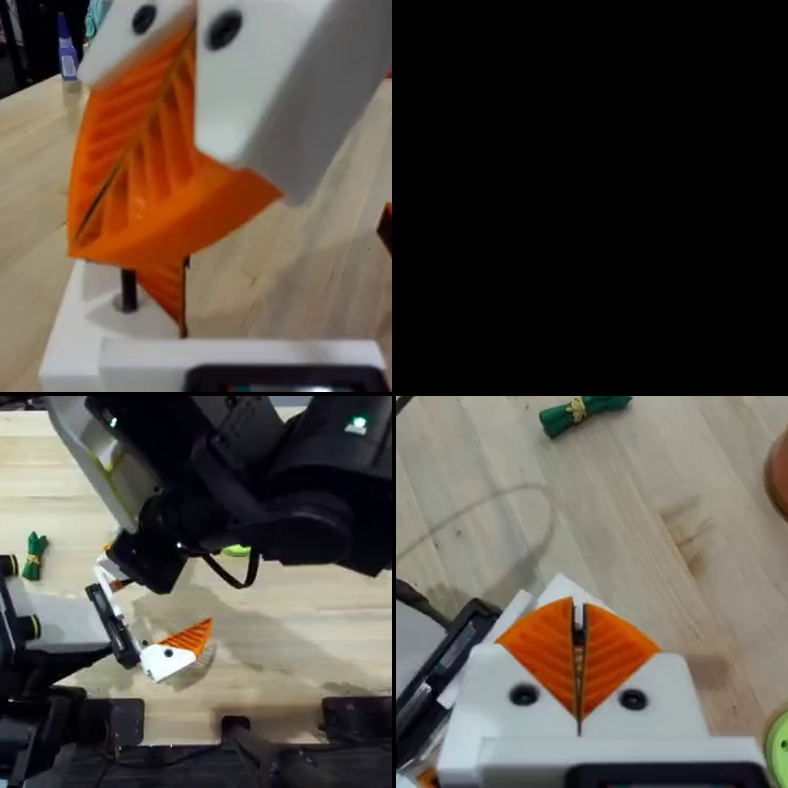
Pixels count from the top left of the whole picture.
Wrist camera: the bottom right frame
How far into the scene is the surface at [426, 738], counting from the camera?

0.210 metres.

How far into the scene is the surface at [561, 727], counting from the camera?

0.102 metres.

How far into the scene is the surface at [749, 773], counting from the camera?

0.089 metres.

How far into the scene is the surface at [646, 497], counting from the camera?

0.421 metres.

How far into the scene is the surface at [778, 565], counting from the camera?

0.408 metres.

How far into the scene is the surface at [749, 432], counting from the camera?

0.431 metres.

